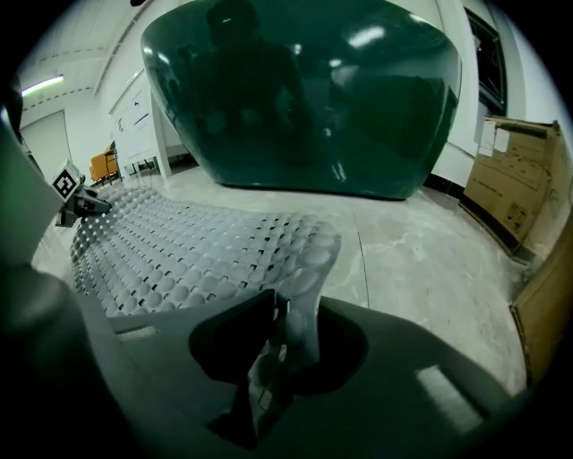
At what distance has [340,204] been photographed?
1.086 feet

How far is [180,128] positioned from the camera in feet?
0.902

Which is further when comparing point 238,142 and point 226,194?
point 226,194

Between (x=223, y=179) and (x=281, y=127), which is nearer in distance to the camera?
(x=281, y=127)

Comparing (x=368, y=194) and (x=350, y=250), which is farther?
(x=368, y=194)

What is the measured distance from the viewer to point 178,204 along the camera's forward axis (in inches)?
12.70

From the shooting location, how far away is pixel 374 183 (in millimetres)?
325

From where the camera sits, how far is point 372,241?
0.715ft

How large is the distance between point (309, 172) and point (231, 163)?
21.9 cm

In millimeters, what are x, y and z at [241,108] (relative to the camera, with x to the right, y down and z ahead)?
(-97, -251, 228)

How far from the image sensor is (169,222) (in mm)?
251

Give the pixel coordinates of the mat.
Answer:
[188,251]

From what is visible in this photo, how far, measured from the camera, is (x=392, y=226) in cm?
25.6

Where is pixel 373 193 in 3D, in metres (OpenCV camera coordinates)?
(0.255, -0.097, 0.351)

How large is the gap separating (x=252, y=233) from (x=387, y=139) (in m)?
0.343

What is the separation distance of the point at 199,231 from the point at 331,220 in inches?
10.26

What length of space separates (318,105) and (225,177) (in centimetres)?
32.9

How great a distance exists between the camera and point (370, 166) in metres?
0.290
